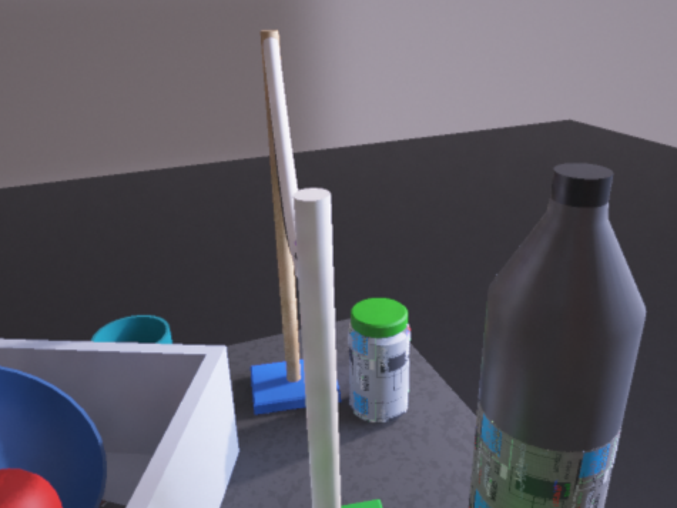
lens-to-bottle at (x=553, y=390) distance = 32.3 cm
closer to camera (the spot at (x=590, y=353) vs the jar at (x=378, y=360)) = the spot at (x=590, y=353)
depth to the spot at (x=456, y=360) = 227.4 cm
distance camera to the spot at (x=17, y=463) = 47.0 cm
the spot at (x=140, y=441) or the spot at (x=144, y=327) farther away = the spot at (x=144, y=327)
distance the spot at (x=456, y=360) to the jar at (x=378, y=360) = 180.1 cm
